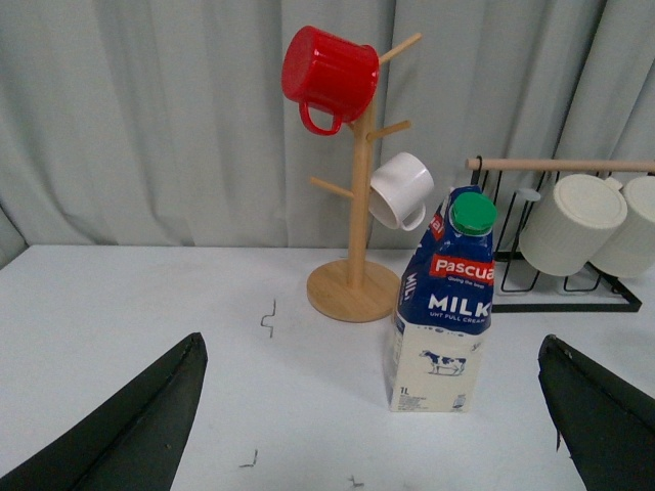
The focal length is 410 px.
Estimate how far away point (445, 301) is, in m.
0.308
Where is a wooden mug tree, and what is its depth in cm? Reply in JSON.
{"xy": [356, 287], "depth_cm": 52.9}
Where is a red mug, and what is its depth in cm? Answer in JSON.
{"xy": [330, 75], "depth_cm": 35.5}
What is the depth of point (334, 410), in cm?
38.6
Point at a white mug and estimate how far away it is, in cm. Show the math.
Pixel: (401, 190)
Endpoints: (388, 228), (411, 154)
Size in the image = sqrt((411 - 388)**2 + (228 - 154)**2) = 77 px
Physical size ~ 9.1 cm
Distance = focal length * physical size / size in the image = 410 * 9.1 / 77 = 48.5 cm
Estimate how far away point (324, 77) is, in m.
0.354
